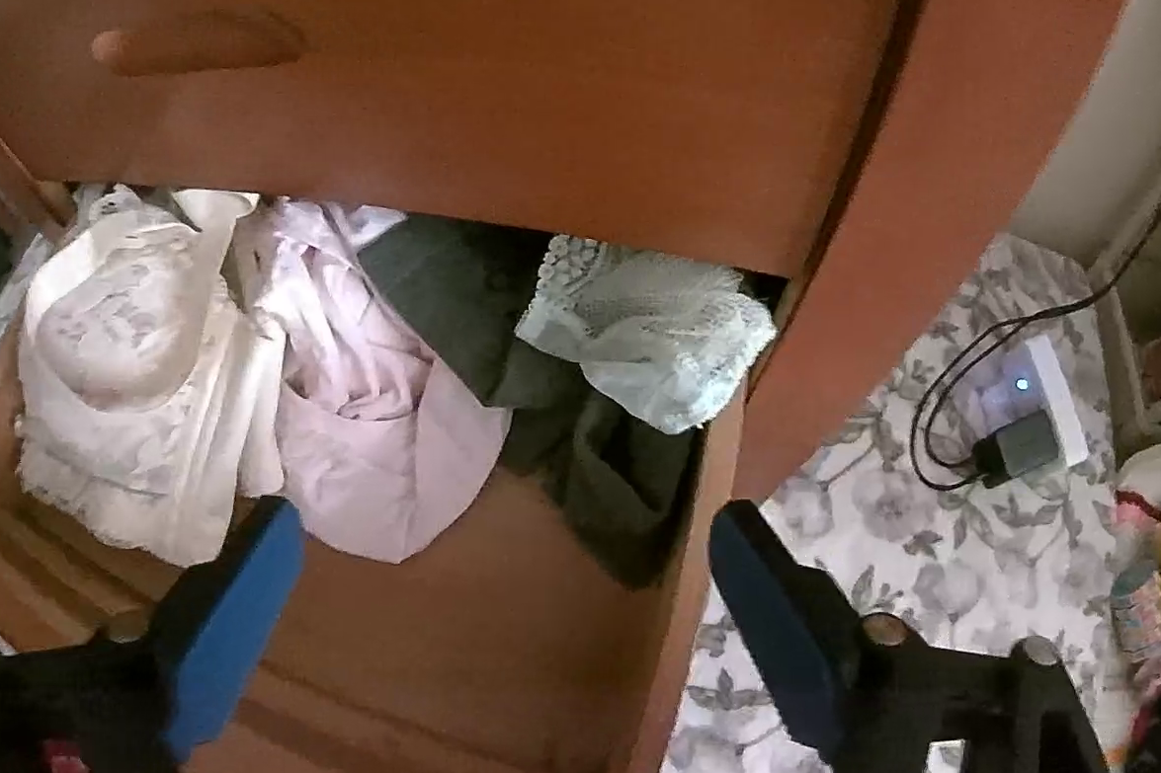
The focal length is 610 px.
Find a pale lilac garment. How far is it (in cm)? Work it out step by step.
Position in the image: (381, 431)
Endpoints: (265, 218), (440, 531)
Size in the image = √((440 − 265)² + (531 − 218)²) = 359 px
Actual size ≈ 14.6 cm
Depth = focal length × actual size ÷ size in the image = 610 × 14.6 ÷ 359 = 24.8 cm
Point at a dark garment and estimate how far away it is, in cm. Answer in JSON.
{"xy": [589, 441], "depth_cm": 21.0}
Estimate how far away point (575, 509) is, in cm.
22.4
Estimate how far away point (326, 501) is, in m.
0.240
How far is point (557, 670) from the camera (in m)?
0.211
